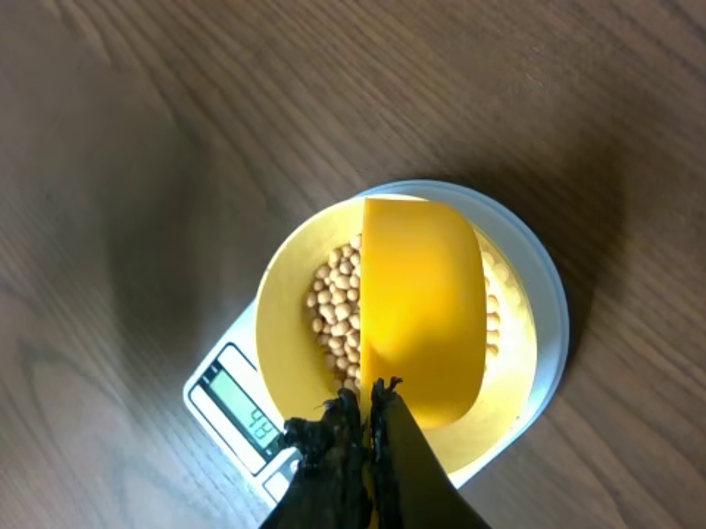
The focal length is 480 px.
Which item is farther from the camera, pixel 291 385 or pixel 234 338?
pixel 234 338

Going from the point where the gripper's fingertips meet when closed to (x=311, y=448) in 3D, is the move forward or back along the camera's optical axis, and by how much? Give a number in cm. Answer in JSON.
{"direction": "back", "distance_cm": 1.8}

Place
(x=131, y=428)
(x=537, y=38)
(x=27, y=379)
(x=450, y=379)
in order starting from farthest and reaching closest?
(x=27, y=379)
(x=131, y=428)
(x=537, y=38)
(x=450, y=379)

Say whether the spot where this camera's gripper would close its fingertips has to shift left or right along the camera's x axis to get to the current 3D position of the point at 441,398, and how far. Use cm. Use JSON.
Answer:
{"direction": "right", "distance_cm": 2.2}

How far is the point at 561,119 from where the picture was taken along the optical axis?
0.25 meters

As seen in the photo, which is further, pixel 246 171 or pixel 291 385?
pixel 246 171

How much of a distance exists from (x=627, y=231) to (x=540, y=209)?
43 mm

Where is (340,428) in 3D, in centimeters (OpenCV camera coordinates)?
(-0.2, 2.9, 8.3)

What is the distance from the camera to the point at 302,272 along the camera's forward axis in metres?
0.23

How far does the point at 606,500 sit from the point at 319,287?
0.19 m

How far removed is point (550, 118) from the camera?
0.25 metres

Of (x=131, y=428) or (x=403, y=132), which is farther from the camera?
(x=131, y=428)

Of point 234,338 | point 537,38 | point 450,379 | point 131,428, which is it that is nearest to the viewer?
point 450,379

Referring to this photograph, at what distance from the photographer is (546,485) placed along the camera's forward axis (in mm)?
256

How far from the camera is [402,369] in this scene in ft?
0.36

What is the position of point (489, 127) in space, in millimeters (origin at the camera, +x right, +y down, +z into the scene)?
(74, -75, 258)

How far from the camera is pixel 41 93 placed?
350 mm

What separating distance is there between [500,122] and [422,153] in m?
0.04

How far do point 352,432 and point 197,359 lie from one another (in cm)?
26.0

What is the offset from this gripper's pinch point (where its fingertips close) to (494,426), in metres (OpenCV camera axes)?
(0.055, 0.029, 0.090)

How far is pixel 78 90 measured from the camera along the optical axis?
33.9 centimetres

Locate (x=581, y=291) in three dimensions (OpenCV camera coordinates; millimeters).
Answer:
(119, 14, 248)

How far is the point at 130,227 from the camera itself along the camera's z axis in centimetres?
33.0

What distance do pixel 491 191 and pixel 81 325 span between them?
29.9 cm

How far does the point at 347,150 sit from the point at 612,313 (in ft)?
0.55

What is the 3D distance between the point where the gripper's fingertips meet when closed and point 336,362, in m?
0.14

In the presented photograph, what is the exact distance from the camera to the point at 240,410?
0.949ft
